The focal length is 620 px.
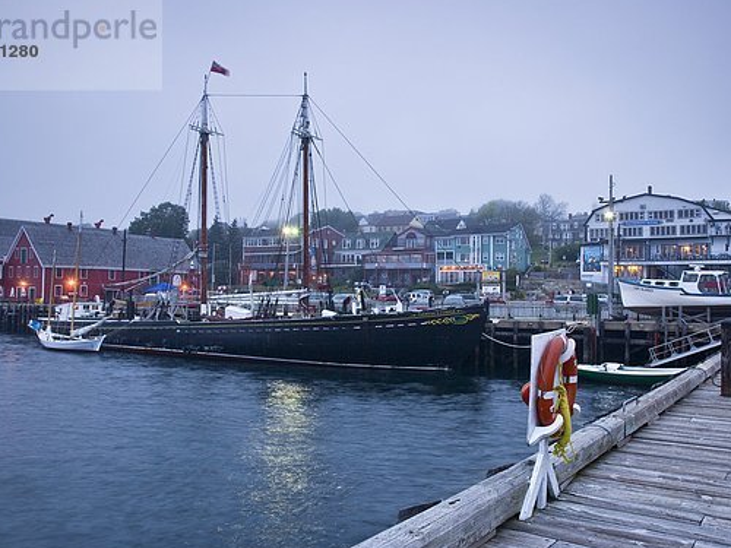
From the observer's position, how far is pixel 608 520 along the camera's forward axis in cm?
496

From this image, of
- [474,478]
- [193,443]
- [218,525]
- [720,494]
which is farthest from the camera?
[193,443]

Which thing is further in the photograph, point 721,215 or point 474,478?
point 721,215

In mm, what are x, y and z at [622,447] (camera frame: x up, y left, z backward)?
(-2110, -3111, -7405)

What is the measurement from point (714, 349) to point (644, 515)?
2470 cm

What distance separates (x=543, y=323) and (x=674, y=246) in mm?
43093

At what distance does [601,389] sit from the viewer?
2346 cm

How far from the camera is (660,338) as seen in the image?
28.1 meters

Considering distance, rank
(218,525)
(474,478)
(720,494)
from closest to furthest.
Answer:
(720,494)
(218,525)
(474,478)

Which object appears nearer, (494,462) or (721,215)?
(494,462)

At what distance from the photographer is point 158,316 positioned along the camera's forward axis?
4455 cm

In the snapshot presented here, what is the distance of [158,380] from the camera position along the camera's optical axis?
28.2 m

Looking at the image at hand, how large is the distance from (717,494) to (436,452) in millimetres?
9708

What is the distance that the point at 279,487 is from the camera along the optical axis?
1244cm

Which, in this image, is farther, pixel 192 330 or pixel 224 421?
pixel 192 330

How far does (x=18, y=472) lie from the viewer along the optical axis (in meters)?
13.5

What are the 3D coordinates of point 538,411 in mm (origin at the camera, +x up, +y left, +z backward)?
(-1115, -1405, -4970)

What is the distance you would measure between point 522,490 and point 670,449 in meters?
3.31

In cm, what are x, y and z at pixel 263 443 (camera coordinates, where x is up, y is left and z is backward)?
(-440, 263, -1608)

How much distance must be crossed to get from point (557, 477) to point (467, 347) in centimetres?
2386

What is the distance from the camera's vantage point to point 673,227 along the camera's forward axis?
217 feet

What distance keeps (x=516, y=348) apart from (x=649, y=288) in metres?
7.81

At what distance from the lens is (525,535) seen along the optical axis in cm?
466
